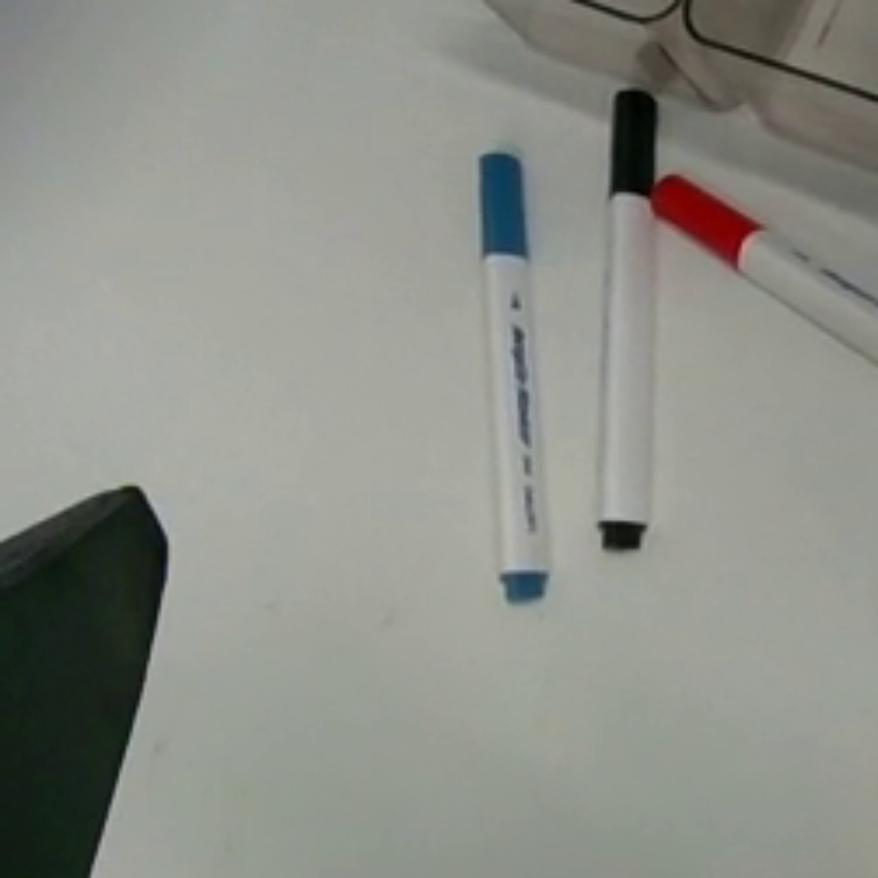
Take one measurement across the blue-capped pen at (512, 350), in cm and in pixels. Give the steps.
Actual span: about 12.3 cm
Opposite edges: (502, 151), (526, 602)
Apparent span = sqrt((526 - 502)^2 + (602 - 151)^2) = 452 px
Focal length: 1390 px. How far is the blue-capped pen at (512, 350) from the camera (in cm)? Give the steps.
Depth = focal length * actual span / apparent span = 1390 * 12.3 / 452 = 37.8 cm
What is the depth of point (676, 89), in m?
0.37
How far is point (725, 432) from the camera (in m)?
0.35
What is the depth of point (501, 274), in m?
0.38
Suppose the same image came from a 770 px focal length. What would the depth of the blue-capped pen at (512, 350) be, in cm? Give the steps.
Depth = focal length * actual span / apparent span = 770 * 12.3 / 452 = 21.0 cm
